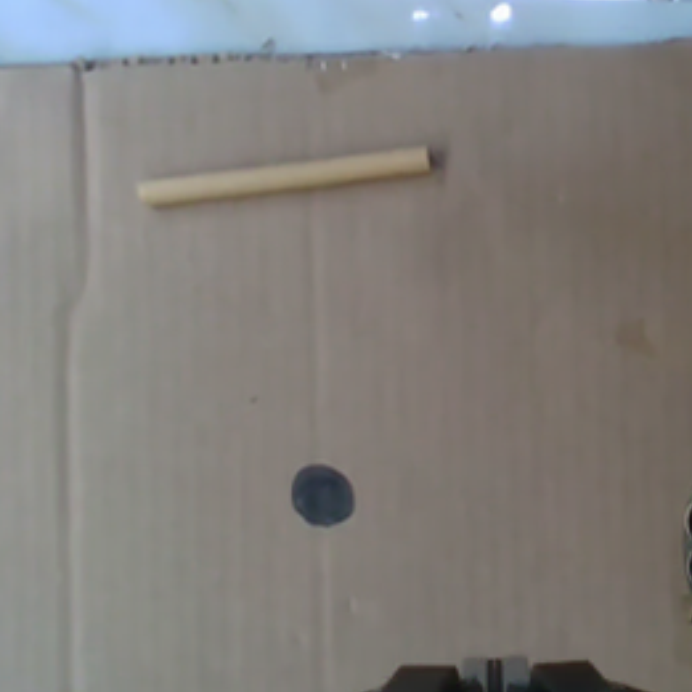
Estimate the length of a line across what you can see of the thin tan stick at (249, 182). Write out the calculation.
True span ≈ 10.1 cm
Opposite edges: (139, 196), (429, 160)
Span in pixels = √((429 − 139)² + (196 − 160)²) = 292 px
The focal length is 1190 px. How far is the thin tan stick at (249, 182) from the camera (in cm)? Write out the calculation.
Distance = focal length × true span ÷ span in pixels = 1190 × 10.1 ÷ 292 = 41.2 cm
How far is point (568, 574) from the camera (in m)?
0.418
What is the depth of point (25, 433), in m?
0.419
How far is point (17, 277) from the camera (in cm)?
42.0
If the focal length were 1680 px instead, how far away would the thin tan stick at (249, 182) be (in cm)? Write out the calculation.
Distance = focal length × true span ÷ span in pixels = 1680 × 10.1 ÷ 292 = 58.1 cm
